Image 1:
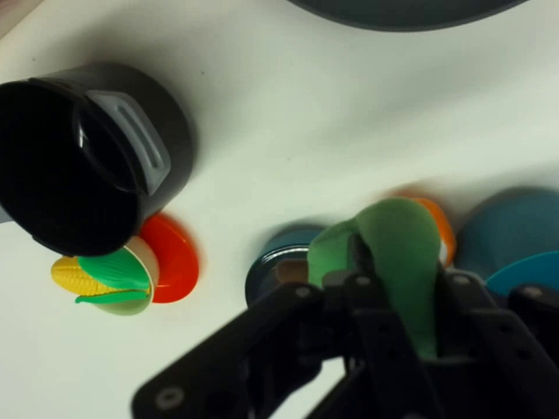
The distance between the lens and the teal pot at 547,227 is 9.2 inches.
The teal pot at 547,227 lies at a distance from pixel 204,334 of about 12.5 inches.
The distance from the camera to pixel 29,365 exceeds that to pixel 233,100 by 9.0 inches.
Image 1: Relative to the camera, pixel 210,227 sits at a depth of 14.0 inches.
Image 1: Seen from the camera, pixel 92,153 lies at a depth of 13.3 inches.
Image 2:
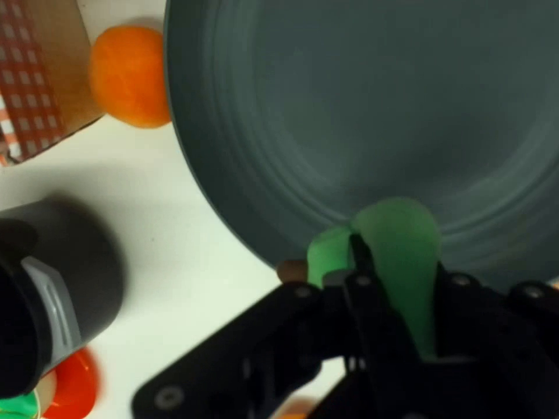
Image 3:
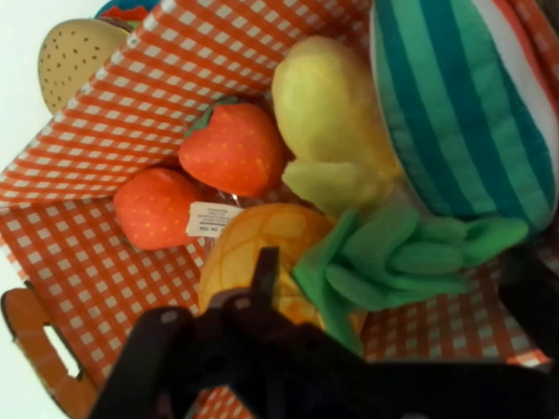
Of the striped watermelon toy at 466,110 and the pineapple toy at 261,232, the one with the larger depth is the pineapple toy.
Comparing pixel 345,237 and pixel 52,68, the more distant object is pixel 52,68.
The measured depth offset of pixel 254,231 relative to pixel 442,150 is 2.0 inches.
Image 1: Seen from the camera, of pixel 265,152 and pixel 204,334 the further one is pixel 204,334.
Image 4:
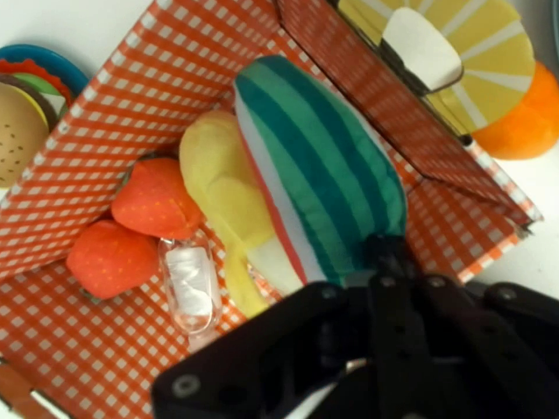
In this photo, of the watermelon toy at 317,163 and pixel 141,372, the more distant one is pixel 141,372.
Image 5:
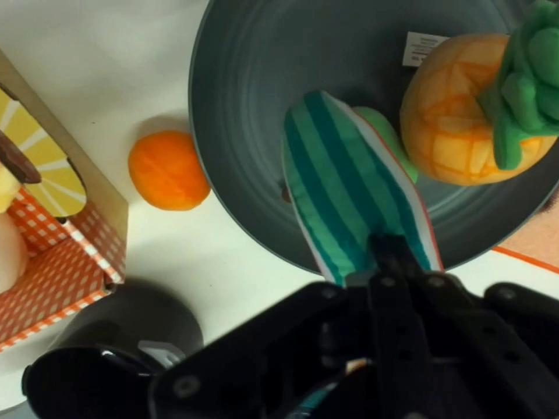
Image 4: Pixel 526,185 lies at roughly 10.4 inches from the camera.
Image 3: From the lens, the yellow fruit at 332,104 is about 7.1 inches away.
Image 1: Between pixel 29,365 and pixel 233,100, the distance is 17.2 inches.
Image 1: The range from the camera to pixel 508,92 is 10.0 inches.
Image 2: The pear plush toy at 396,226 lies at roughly 6.0 inches from the camera.
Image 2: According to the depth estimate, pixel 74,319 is 9.9 inches from the camera.
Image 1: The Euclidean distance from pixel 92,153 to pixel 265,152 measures 5.4 inches.
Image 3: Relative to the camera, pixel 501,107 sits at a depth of 5.1 inches.
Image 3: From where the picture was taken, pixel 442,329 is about 7.2 inches away.
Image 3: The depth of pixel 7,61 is 13.2 inches.
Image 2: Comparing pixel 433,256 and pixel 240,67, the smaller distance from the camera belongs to pixel 433,256.
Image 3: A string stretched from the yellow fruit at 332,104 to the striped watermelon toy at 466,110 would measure 2.5 inches.
